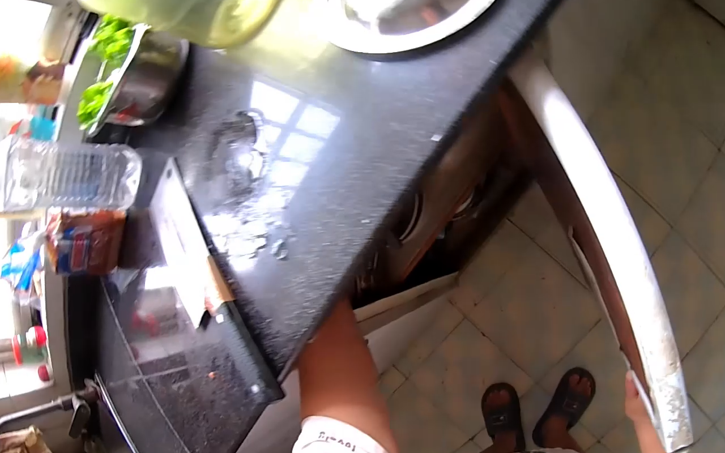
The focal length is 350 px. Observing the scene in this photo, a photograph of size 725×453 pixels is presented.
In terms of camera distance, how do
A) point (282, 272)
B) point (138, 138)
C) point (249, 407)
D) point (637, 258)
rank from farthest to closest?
point (138, 138)
point (249, 407)
point (282, 272)
point (637, 258)

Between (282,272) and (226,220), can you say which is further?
(226,220)

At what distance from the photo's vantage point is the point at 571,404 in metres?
0.71

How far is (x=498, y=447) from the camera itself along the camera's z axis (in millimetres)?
802

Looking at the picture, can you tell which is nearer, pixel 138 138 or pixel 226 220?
pixel 226 220

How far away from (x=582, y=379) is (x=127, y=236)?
1073 mm

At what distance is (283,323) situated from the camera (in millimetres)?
260

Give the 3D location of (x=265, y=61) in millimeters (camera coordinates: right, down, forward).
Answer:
(-91, -149, 282)

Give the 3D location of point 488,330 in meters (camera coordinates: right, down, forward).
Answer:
(0.356, 0.297, 0.912)

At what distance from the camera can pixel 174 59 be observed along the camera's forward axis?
0.34 metres

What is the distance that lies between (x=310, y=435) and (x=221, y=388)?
10.4 cm

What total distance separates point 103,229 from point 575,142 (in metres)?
0.54

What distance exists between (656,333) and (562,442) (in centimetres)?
76.9

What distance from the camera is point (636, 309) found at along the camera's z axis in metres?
0.17

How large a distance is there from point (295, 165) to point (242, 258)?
0.09 meters

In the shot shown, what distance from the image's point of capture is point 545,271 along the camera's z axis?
82.2 centimetres

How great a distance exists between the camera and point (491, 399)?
851 millimetres

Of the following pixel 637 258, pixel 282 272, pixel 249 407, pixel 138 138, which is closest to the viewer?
pixel 637 258

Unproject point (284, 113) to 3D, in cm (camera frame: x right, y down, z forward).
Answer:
(-6.4, -9.0, 26.5)

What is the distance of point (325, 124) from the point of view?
9.52 inches

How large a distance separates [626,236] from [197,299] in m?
0.36

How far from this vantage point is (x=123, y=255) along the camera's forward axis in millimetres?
446
